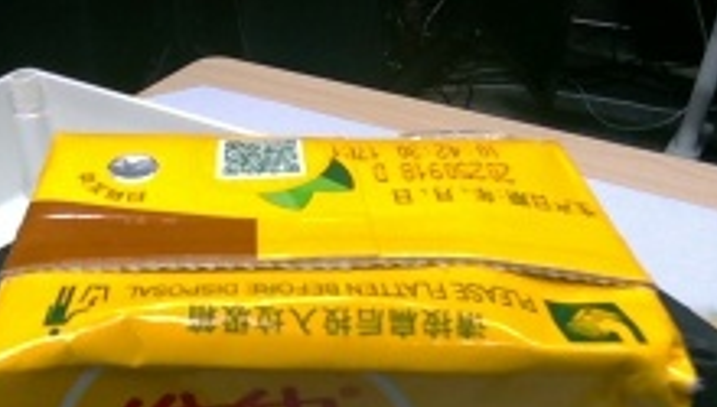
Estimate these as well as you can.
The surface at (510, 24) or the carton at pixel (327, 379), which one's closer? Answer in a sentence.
The closer one is the carton at pixel (327, 379).
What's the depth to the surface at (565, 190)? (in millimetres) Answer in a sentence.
Its depth is about 74 mm.
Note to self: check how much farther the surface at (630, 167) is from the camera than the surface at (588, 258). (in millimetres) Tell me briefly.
About 448 mm further away.
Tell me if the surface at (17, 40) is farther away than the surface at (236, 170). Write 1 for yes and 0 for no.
1
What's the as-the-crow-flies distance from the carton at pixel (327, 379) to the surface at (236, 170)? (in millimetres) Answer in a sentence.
They're about 25 mm apart.
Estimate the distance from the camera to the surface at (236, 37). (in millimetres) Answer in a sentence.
It's 1649 mm away.
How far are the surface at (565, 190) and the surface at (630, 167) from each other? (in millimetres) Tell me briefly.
About 468 mm, straight-line.
